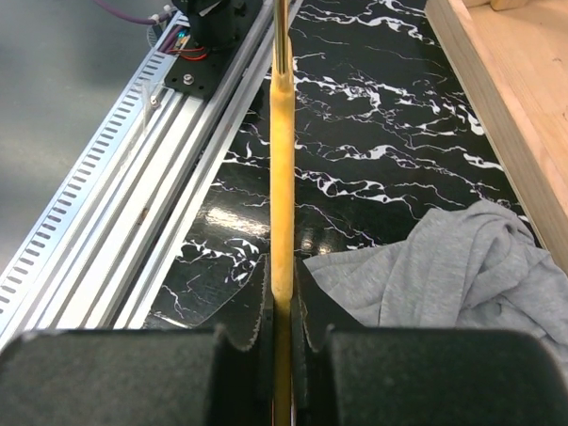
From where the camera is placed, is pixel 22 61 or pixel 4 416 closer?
pixel 4 416

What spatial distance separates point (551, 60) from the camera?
49.2 cm

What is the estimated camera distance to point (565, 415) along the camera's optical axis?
29 millimetres

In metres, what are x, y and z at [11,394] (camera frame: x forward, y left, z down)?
(0.030, 0.023, 0.015)

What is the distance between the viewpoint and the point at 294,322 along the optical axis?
102 mm

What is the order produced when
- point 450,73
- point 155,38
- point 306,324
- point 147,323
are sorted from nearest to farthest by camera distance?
1. point 306,324
2. point 147,323
3. point 450,73
4. point 155,38

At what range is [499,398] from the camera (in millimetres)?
30

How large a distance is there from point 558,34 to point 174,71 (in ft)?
1.745

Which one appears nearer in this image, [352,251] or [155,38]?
[352,251]

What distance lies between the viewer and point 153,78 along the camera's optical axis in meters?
0.506

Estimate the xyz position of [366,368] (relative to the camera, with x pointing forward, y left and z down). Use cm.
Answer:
(3.6, -0.8, 1.5)

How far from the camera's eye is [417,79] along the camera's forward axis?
494mm

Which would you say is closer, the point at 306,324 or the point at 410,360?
the point at 410,360

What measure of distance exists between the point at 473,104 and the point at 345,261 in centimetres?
27.2

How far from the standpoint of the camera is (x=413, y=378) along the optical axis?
3.1cm

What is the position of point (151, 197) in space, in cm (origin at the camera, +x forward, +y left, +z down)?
(43.7, 15.7, -1.9)

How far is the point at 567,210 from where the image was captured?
36.1 centimetres

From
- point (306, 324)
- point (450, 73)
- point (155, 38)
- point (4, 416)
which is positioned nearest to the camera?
point (4, 416)

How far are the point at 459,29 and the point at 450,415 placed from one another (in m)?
0.549

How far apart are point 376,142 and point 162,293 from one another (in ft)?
1.007

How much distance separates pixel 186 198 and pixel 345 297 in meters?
0.215

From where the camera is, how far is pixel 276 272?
10.5 centimetres

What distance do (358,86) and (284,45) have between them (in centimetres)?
42.1
